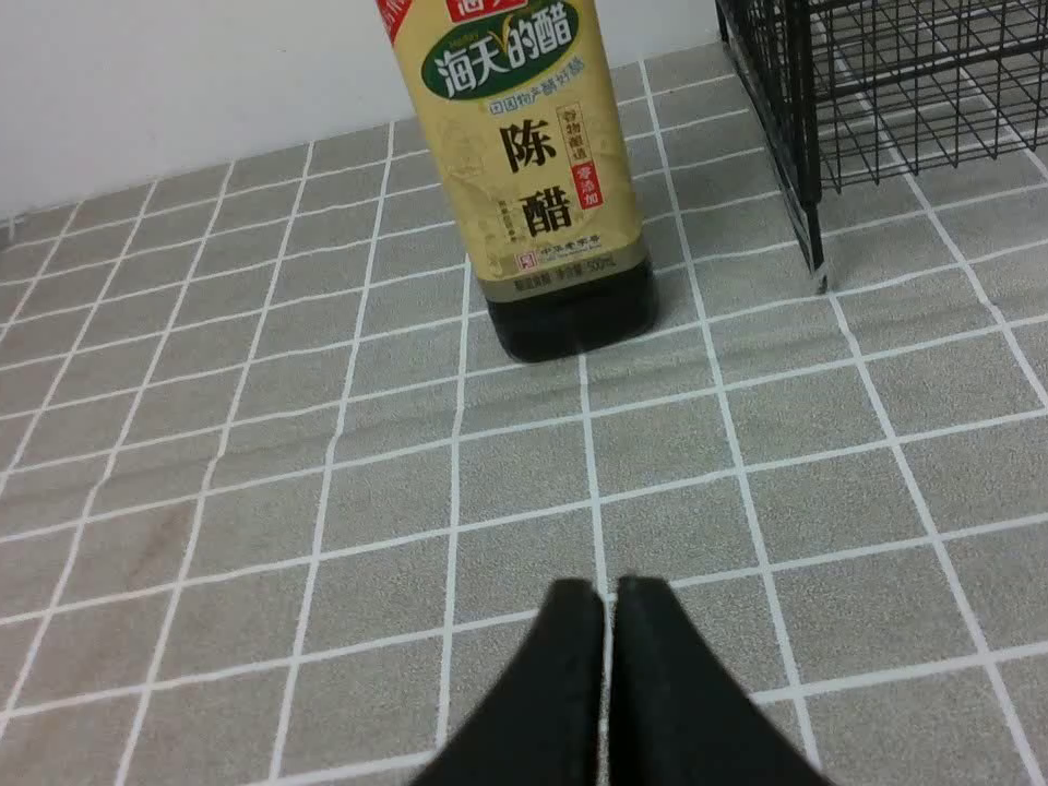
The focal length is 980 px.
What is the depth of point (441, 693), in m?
0.277
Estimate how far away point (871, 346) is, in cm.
34.3
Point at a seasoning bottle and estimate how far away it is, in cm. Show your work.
Position in the image: (539, 186)
Edge pixels: (443, 187), (621, 132)
Apparent size = √((621 − 443)² + (187 − 132)²) = 186 px
Real size ≈ 6.4 cm
Distance = focal length × real size ÷ apparent size = 980 × 6.4 ÷ 186 = 33.7 cm
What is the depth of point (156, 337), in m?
0.450
